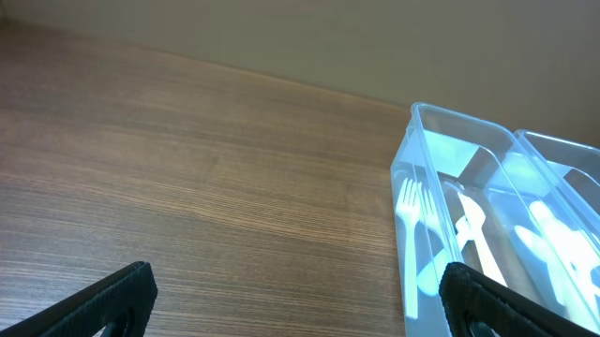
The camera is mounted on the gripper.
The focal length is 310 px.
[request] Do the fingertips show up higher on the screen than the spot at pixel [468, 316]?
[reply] yes
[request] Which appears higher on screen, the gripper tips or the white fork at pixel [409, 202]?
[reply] the white fork at pixel [409, 202]
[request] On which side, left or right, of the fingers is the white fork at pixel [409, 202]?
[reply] right
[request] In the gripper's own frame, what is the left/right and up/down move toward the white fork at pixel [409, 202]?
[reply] right 0.116m / down 0.103m
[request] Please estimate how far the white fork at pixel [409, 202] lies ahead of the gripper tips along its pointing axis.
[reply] 0.205m
